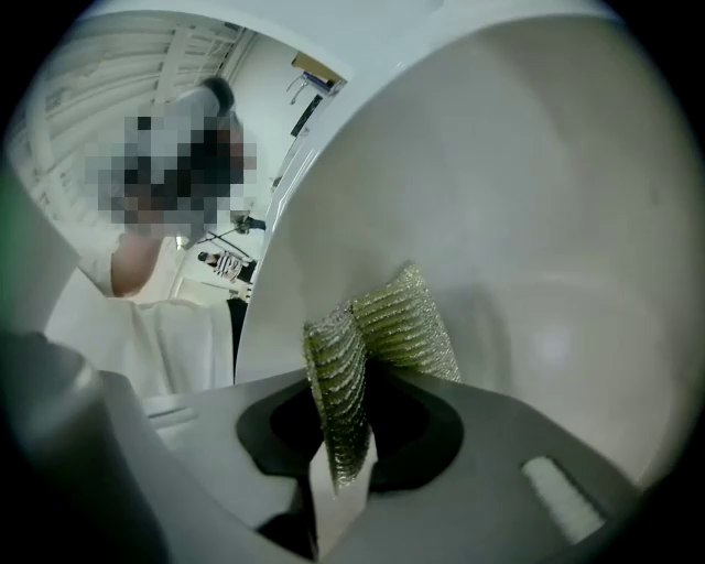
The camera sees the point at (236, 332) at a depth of 23.1 cm.
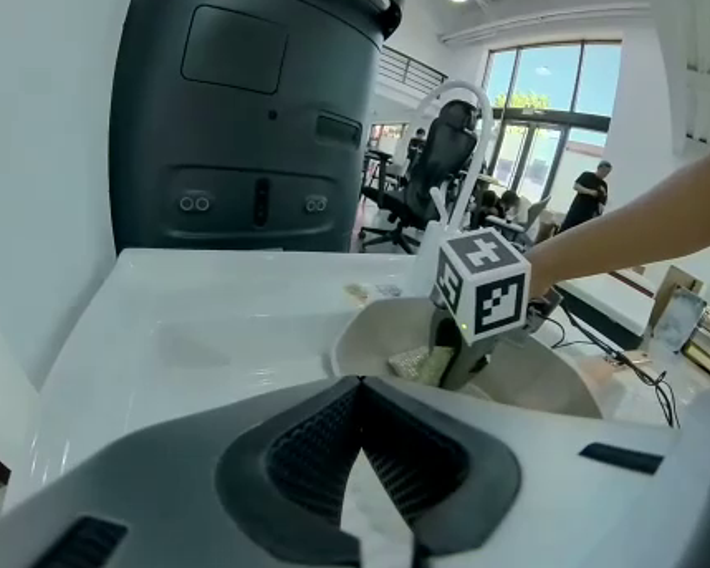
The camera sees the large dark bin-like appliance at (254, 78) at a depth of 29.6 cm.
